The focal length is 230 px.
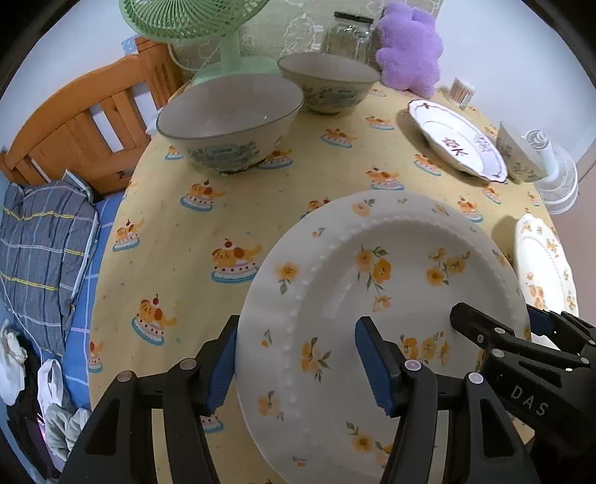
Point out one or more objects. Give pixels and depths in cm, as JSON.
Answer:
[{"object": "bench", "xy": [231, 209], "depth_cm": 18.5}, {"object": "round flowered plate", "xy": [391, 305], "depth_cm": 13.8}]

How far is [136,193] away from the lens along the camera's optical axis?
0.187m

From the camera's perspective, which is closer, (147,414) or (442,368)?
(147,414)

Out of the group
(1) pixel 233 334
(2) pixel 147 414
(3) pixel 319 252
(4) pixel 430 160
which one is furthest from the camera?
(4) pixel 430 160

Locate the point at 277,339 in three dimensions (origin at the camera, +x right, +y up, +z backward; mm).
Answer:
(-11, -37, -101)

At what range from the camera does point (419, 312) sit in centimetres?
13.7

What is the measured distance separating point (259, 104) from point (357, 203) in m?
0.152

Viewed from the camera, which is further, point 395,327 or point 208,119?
point 208,119

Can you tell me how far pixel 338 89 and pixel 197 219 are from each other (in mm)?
192

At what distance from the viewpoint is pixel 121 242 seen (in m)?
0.165

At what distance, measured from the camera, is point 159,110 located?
364 mm

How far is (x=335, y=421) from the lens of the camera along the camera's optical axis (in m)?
0.102

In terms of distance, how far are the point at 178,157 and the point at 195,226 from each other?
0.102 meters

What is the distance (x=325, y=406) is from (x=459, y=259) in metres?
0.131

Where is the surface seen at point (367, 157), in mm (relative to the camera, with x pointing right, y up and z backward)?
(73, 111, -223)

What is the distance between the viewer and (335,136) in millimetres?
233

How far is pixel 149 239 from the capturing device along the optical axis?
0.551ft

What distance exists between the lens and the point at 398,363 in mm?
80
